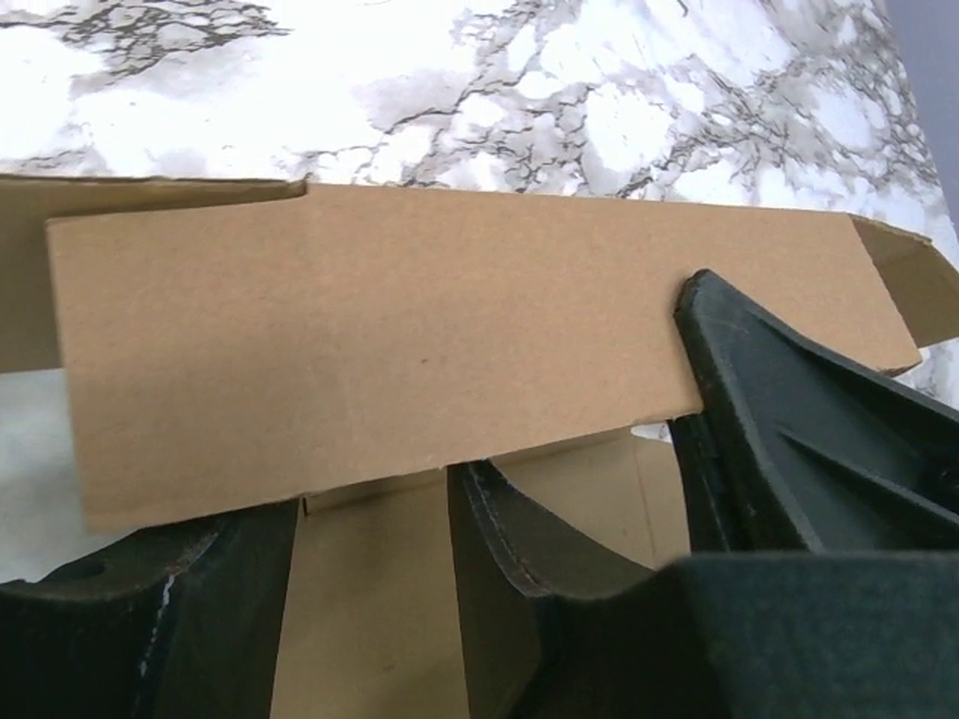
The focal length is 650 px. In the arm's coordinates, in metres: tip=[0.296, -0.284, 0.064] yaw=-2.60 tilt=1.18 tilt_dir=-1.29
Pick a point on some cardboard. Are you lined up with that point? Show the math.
Cardboard: at (346, 336)
Where the gripper would land, going straight down: (371, 449)
Gap right in the image ≈ -0.028 m
Gap up in the image ≈ 0.012 m
Image right, in the arm's axes = (cos(yaw), sin(yaw)) = (cos(-2.60), sin(-2.60)) = (-0.857, -0.516)
Image up, in the arm's axes = (-sin(yaw), cos(yaw)) = (0.516, -0.857)
Move = gap right · image right + gap up · image up = -0.028 · (-0.857, -0.516) + 0.012 · (0.516, -0.857) = (0.030, 0.004) m
New position = tip + move = (0.296, -0.284) + (0.030, 0.004) = (0.326, -0.280) m
Distance to move = √(0.030² + 0.004²) = 0.030 m
Lined up (within 0.02 m)? 0.030 ≥ 0.02, so no
